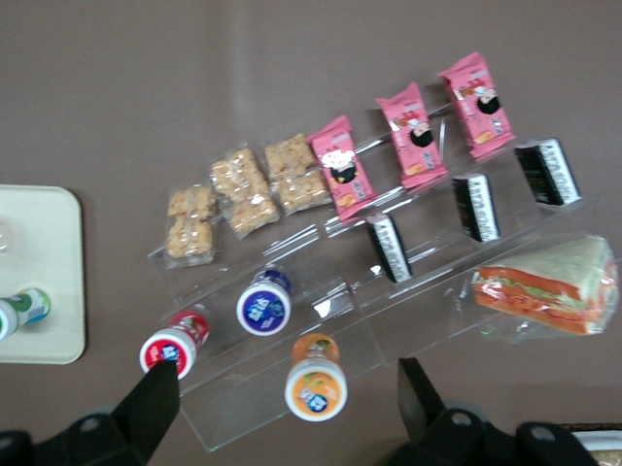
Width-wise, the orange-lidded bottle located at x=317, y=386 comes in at 5.3 centimetres.
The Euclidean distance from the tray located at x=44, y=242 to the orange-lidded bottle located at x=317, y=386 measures 47.2 centimetres.
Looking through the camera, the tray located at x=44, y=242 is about 54.7 centimetres away.
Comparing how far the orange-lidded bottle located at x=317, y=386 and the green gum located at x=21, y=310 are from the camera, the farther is the green gum.
